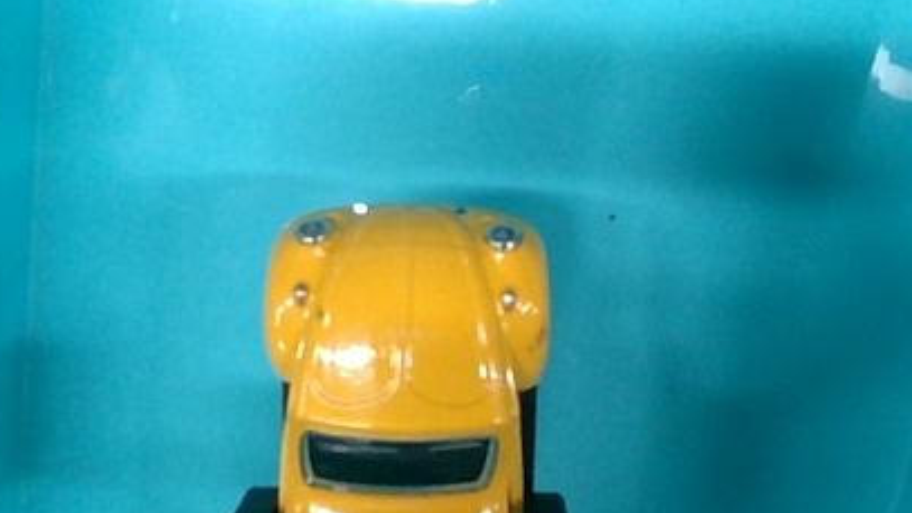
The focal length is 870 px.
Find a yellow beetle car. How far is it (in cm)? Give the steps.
Pixel: (408, 312)
Edge pixels: (281, 488), (525, 488)
Apparent size = 525 - 281 = 244 px
True size: about 3.8 cm
Distance = focal length * true size / apparent size = 870 * 3.8 / 244 = 13.5 cm
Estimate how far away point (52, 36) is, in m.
0.20
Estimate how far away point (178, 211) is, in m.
0.21
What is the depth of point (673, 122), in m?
0.20
